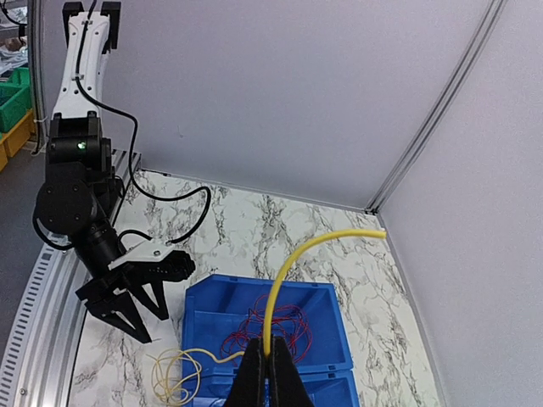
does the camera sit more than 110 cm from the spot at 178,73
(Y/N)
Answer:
N
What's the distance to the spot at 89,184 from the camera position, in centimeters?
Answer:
29 cm
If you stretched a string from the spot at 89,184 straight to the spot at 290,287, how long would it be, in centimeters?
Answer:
33 cm
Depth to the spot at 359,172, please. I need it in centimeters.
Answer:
83 cm
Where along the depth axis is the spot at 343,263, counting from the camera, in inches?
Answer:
27 in
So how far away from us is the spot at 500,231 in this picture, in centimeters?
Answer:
47 cm
